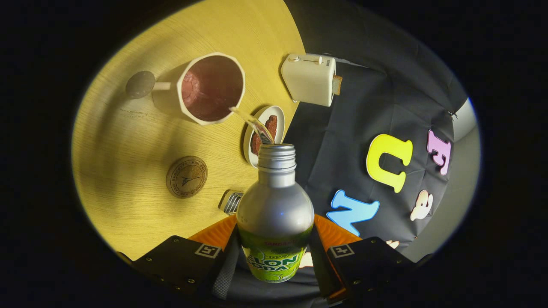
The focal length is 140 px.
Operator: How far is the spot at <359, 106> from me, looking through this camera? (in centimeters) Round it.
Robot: 64 centimeters
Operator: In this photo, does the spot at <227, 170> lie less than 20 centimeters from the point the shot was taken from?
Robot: no
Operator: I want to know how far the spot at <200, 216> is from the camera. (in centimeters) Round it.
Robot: 28 centimeters
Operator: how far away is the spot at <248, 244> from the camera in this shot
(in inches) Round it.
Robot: 4 inches
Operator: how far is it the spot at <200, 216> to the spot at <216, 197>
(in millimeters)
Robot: 73 millimeters
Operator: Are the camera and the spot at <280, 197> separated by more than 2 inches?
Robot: yes
